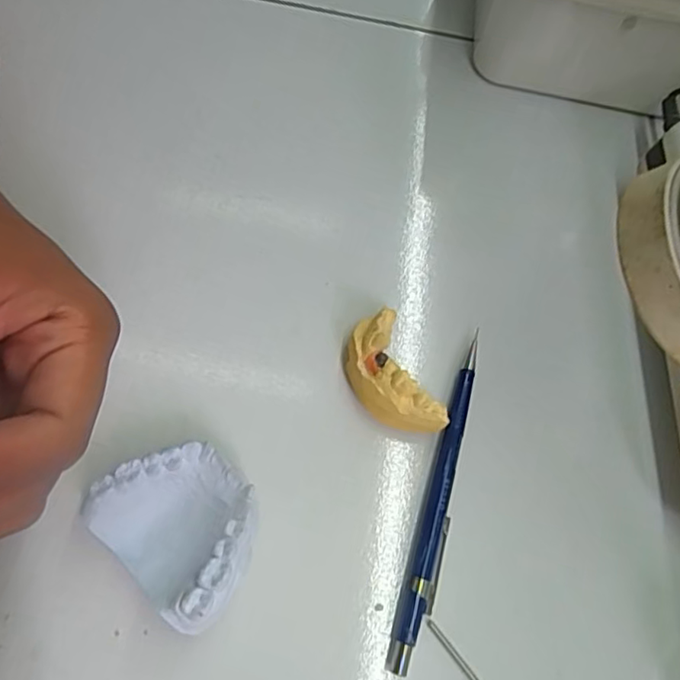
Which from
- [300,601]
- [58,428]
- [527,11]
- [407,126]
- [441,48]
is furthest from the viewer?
[407,126]

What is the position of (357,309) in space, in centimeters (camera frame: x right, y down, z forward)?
(0.8, -1.5, 26.5)

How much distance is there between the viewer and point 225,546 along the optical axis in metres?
0.21

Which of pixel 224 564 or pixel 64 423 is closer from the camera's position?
pixel 64 423

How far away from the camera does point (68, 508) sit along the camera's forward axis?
0.22 metres

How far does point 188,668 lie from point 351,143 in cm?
34.1

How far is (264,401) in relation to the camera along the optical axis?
25.0 centimetres

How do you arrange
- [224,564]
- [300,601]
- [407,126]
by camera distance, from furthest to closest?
[407,126], [300,601], [224,564]

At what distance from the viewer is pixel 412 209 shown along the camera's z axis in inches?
17.19

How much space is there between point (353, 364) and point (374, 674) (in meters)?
0.12

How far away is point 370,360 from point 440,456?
0.05 m

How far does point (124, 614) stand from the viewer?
21.2cm

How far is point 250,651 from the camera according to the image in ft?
0.70

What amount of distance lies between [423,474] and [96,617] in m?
0.13

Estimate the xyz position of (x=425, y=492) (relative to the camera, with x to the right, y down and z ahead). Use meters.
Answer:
(0.035, 0.062, 0.242)

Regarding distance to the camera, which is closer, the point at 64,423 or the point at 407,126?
the point at 64,423

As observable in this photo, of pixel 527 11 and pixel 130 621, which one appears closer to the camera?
pixel 130 621

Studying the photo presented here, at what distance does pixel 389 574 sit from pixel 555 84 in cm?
28.6

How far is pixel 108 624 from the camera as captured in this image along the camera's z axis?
0.689ft

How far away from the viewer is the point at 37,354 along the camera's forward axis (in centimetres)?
16.3

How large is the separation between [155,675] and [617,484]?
204 millimetres

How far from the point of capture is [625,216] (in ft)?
0.53

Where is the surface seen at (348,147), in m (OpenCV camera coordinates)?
(0.006, -0.143, 0.424)
